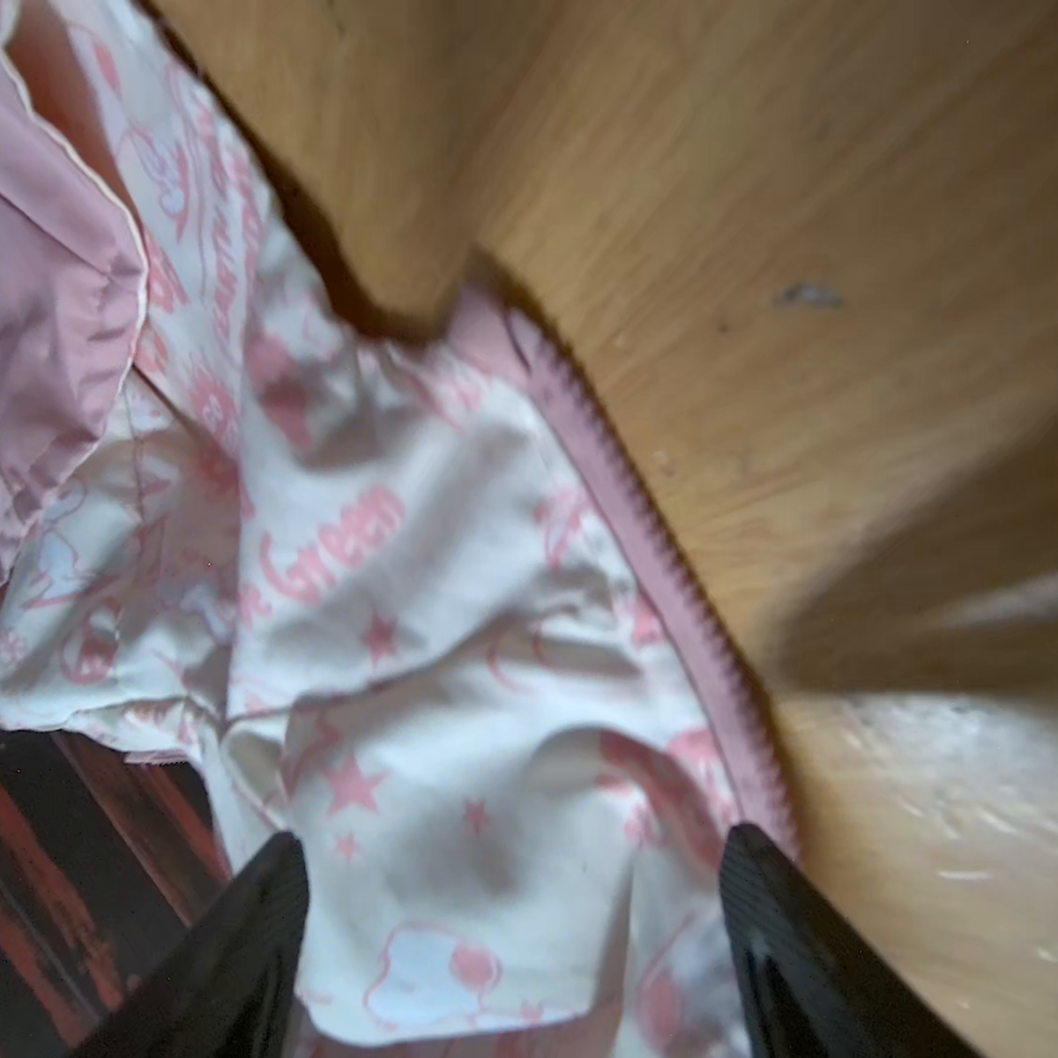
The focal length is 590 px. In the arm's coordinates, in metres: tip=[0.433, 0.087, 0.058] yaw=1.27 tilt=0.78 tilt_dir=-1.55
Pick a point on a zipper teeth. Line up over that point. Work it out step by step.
Zipper teeth: at (722, 651)
Spot straight below the gripper: (620, 716)
Error right in the image ≈ 0.012 m
Error up in the image ≈ 0.016 m
Image right, in the arm's axes = (cos(yaw), sin(yaw)) = (cos(1.27), sin(1.27)) = (0.296, 0.955)
Image up, in the arm's axes = (-sin(yaw), cos(yaw)) = (-0.955, 0.296)
Move = error right × image right + error up × image up = 0.012 × (0.296, 0.955) + 0.016 × (-0.955, 0.296) = (-0.012, 0.016) m
Goal = tip + move = (0.433, 0.087) + (-0.012, 0.016) = (0.421, 0.103) m
Distance to move = √((-0.012)² + 0.016²) = 0.02000 m
Lined up before the move (within 0.02 m)? 0.02000 ≥ 0.02, so no
